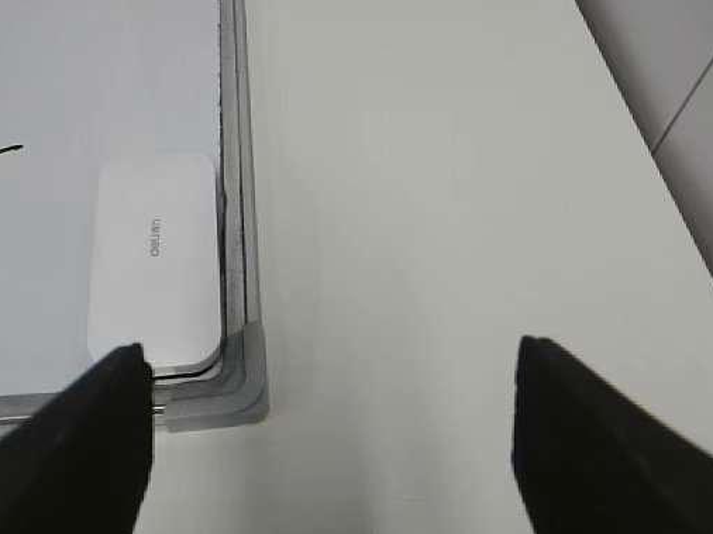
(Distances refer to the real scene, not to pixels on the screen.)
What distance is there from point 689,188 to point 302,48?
274 millimetres

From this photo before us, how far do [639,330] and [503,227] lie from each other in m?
0.092

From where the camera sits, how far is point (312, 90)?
18.21 inches

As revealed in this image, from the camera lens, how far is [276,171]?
42.0cm

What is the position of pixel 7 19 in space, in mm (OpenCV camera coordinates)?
(-239, -170, 465)

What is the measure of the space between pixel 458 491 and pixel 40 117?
322mm

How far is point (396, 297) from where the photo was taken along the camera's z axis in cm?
37.8

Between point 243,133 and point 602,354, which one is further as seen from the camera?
point 243,133

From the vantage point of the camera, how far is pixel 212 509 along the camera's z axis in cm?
30.9

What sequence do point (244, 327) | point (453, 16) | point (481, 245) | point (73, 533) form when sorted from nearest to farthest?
point (73, 533)
point (244, 327)
point (481, 245)
point (453, 16)

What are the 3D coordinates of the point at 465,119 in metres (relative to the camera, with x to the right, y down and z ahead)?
(0.073, -0.099, 0.460)

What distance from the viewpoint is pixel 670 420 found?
35.1cm

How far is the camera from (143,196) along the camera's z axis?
1.160 feet

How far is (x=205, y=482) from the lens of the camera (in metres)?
0.315

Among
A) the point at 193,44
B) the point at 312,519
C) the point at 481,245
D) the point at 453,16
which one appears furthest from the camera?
the point at 453,16

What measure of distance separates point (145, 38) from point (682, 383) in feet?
1.283

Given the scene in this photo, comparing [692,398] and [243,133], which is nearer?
[692,398]

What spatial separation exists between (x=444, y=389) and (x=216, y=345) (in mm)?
116

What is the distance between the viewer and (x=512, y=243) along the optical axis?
406 mm

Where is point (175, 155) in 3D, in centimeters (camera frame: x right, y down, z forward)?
(-9.9, -6.1, 37.3)

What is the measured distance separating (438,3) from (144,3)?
0.219 m

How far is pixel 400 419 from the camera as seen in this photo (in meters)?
0.339
